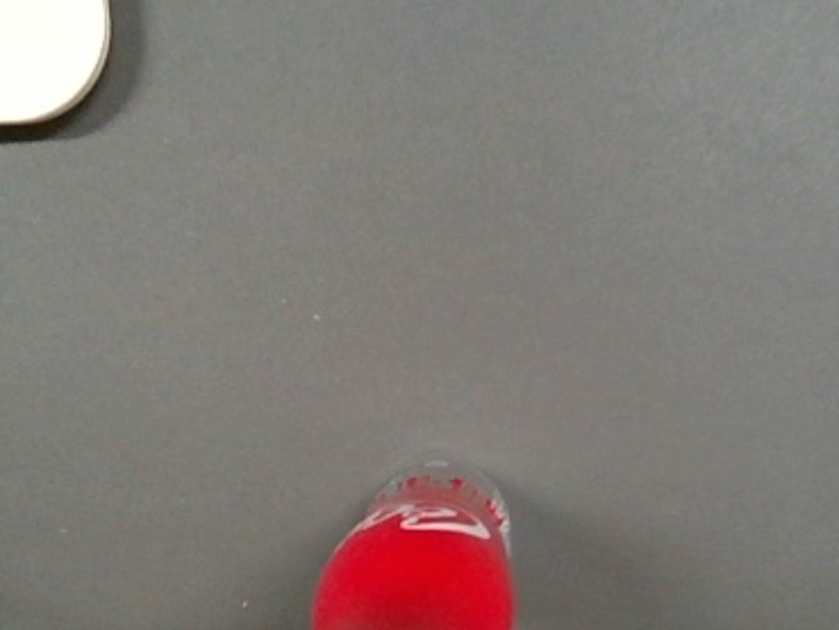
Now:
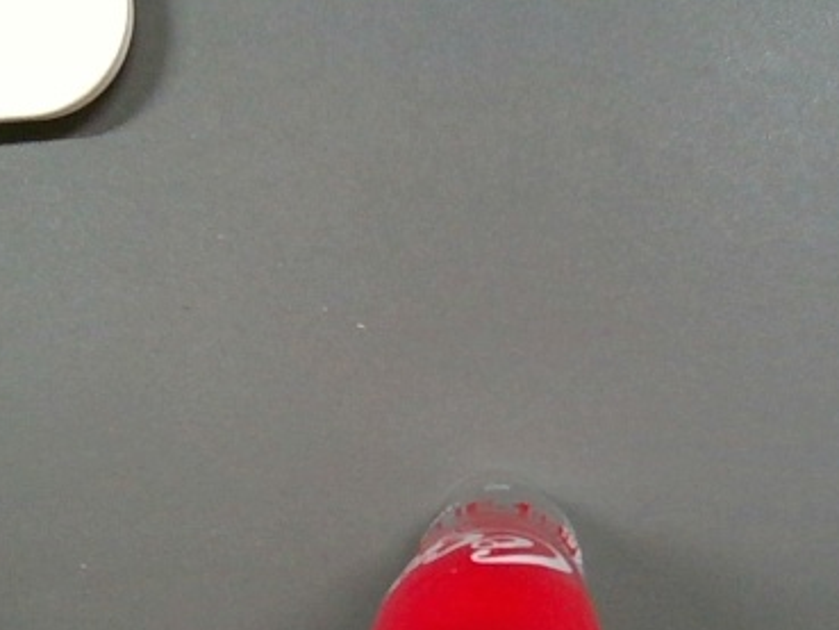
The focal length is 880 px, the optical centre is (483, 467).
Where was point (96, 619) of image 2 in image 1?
[74, 578]
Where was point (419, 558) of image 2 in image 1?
[360, 524]
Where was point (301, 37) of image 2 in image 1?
[263, 54]
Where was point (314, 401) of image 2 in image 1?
[274, 384]
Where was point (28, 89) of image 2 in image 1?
[12, 95]
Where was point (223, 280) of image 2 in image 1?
[192, 274]
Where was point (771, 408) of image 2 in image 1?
[681, 397]
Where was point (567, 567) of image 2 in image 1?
[486, 534]
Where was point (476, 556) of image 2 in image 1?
[405, 523]
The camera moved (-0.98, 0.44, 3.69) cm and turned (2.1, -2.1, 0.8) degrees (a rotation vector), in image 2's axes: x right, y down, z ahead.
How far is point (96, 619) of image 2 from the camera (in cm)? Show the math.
Match in image 1: (74, 578)
Lens distortion: small
Without the rotation = (74, 578) rotated by (-2.1, 2.1, -0.8) degrees = (112, 614)
Disparity in x = 112 - 96 = 16 px
Pixels from centre = 112 - 483 = -371 px
Depth = (focal length * move right - pixels from centre * move ahead) / disparity = (880 * (-0.98) - (-371) * 3.69) / 16 = (-862.4 - (-1368.99)) / 16 = 506.59 / 16 = 31.7 cm
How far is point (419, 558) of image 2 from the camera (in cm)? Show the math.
Match in image 1: (360, 524)
Lens distortion: small
Without the rotation = (360, 524) rotated by (-2.1, 2.1, -0.8) degrees = (393, 558)
Disparity in x = 393 - 419 = -26 px
Pixels from centre = 393 - 483 = -90 px
Depth = (focal length * move right - pixels from centre * move ahead) / disparity = (880 * (-0.98) - (-90) * 3.69) / (-26) = (-862.4 - (-332.1)) / (-26) = -530.3 / (-26) = 20.4 cm
